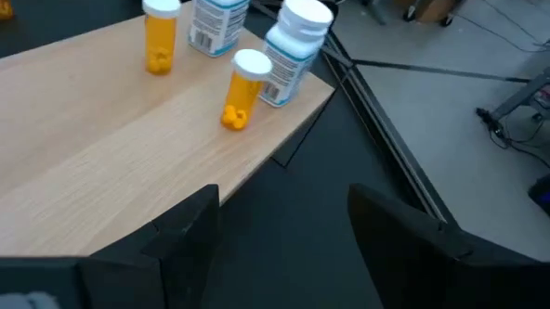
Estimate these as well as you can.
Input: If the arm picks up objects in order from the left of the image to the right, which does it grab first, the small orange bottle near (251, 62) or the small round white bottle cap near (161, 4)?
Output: the small round white bottle cap
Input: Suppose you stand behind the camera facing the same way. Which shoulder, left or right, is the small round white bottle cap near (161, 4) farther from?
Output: right
